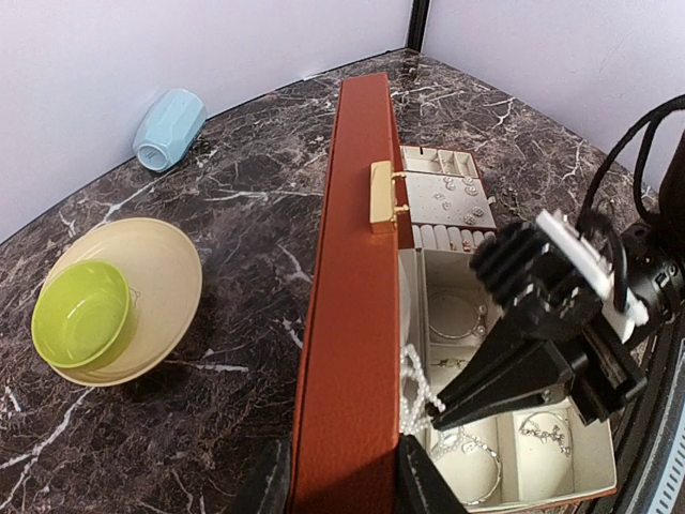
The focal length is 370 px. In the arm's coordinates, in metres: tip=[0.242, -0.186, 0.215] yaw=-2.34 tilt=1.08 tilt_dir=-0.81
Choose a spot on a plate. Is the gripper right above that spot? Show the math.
Plate: at (155, 256)
Spot straight below the gripper: (342, 453)
Offset right in the image ≈ -0.185 m
Offset up in the image ≈ 0.216 m
Image right, in the arm's axes = (cos(yaw), sin(yaw)) = (cos(-2.34), sin(-2.34)) = (-0.696, -0.718)
Image up, in the arm's axes = (-sin(yaw), cos(yaw)) = (0.718, -0.696)
Move = offset right × image right + offset up × image up = -0.185 × (-0.696, -0.718) + 0.216 × (0.718, -0.696) = (0.284, -0.018) m
Goal = tip + move = (0.242, -0.186) + (0.284, -0.018) = (0.526, -0.204) m
Length of the move = √(0.284² + (-0.018)²) = 0.285 m
Lined up (within 0.02 m)? 0.285 ≥ 0.02, so no
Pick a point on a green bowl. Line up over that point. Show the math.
Green bowl: at (81, 307)
Spot straight below the gripper: (342, 453)
Offset right in the image ≈ -0.251 m
Offset up in the image ≈ 0.141 m
Image right, in the arm's axes = (cos(yaw), sin(yaw)) = (cos(-2.34), sin(-2.34)) = (-0.696, -0.718)
Image up, in the arm's axes = (-sin(yaw), cos(yaw)) = (0.718, -0.696)
Move = offset right × image right + offset up × image up = -0.251 × (-0.696, -0.718) + 0.141 × (0.718, -0.696) = (0.276, 0.082) m
Goal = tip + move = (0.242, -0.186) + (0.276, 0.082) = (0.518, -0.104) m
Length of the move = √(0.276² + 0.082²) = 0.288 m
Lined up already (within 0.02 m)? 0.288 ≥ 0.02, so no
